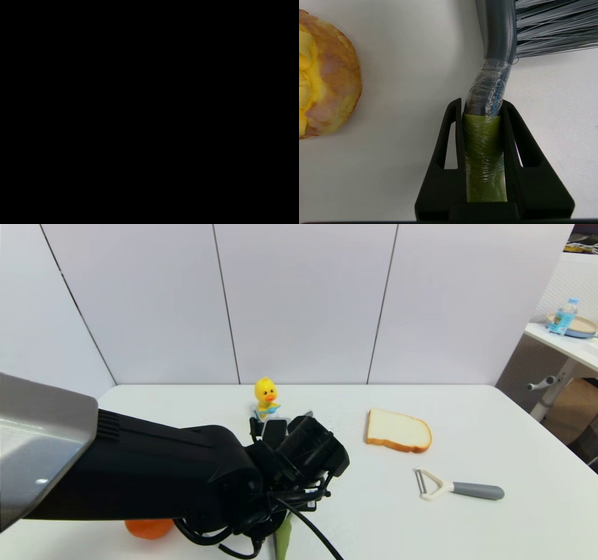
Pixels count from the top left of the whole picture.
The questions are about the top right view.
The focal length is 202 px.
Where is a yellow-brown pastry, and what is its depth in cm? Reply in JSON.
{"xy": [304, 75], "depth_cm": 10.5}
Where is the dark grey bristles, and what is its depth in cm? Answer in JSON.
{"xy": [563, 26], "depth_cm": 11.6}
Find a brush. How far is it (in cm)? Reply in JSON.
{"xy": [485, 155], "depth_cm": 10.3}
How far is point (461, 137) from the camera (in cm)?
9.7
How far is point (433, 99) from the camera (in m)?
0.143
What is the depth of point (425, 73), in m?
0.142
